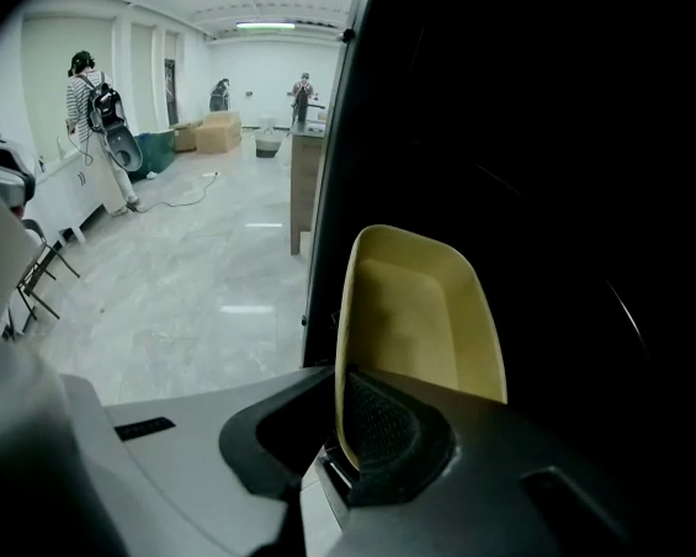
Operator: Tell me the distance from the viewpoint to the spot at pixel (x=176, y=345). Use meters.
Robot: 0.685
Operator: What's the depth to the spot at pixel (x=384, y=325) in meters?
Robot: 0.148
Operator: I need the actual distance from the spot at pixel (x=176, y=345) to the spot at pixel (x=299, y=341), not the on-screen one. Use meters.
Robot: 0.630
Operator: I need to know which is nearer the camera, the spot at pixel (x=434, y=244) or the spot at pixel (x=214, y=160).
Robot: spot at pixel (x=434, y=244)
